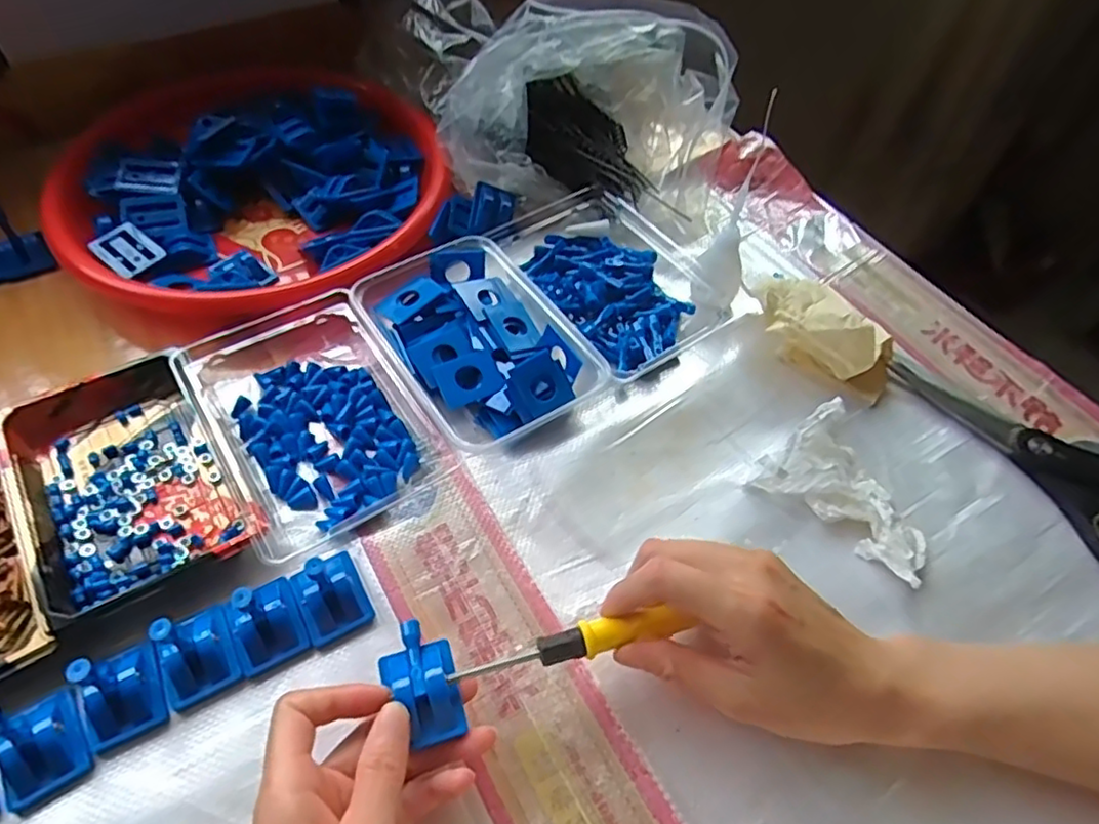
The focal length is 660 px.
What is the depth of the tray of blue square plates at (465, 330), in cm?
44.4
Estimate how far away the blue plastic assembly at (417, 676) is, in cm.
30.2
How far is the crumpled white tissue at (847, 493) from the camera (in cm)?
38.1
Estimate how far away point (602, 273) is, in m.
0.48
